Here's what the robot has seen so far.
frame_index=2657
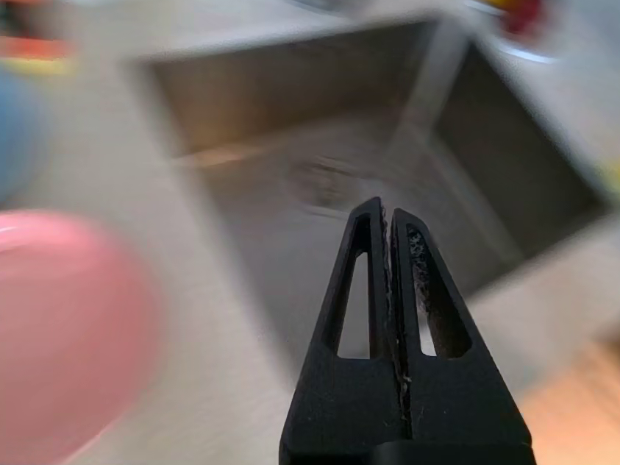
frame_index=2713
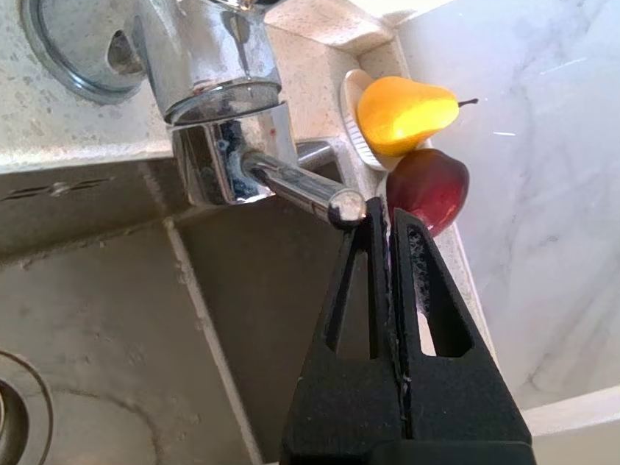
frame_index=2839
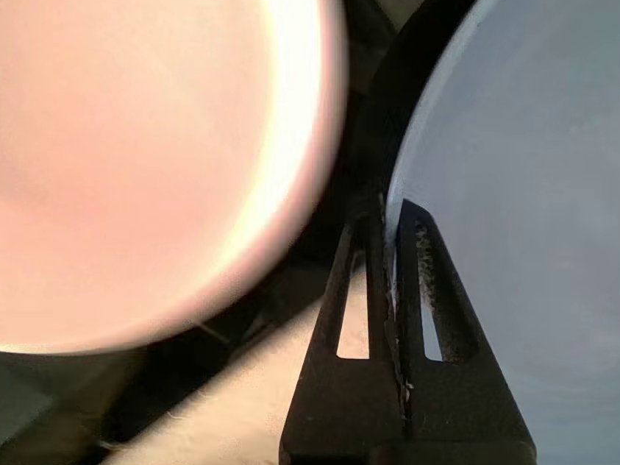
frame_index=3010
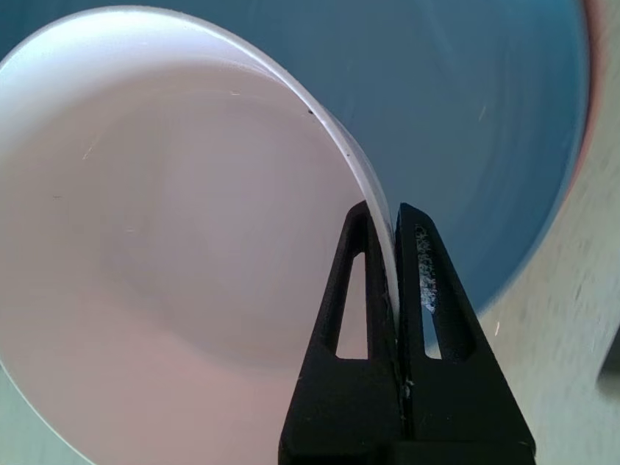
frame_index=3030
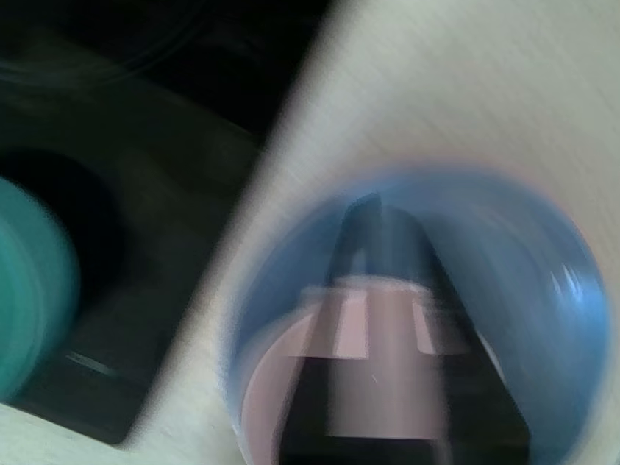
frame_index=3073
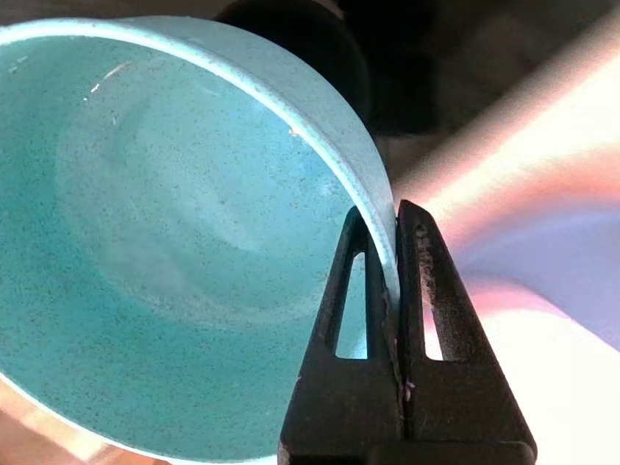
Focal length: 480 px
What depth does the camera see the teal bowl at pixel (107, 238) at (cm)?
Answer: 19.0
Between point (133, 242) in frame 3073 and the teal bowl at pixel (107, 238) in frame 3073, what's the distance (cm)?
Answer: 0.9
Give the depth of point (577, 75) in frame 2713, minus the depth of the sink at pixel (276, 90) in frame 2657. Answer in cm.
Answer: -22.1
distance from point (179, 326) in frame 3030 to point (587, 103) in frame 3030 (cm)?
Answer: 25.9
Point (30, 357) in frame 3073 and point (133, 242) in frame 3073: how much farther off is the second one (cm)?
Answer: 2.9
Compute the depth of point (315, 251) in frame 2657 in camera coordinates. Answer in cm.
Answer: 71.0
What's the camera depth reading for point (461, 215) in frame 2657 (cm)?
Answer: 80.7
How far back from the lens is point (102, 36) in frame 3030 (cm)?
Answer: 24.2
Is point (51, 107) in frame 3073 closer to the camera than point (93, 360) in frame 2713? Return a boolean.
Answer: True
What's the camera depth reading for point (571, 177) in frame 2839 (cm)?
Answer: 16.1
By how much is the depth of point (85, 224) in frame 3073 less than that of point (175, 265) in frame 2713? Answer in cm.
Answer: 32.9
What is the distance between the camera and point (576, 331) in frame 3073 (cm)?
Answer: 25.9
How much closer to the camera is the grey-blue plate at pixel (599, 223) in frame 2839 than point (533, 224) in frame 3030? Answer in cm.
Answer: 9.6
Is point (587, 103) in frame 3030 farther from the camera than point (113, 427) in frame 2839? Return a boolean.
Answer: True
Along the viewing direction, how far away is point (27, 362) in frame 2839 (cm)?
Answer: 17.4
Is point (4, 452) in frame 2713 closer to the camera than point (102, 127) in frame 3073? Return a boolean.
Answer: False
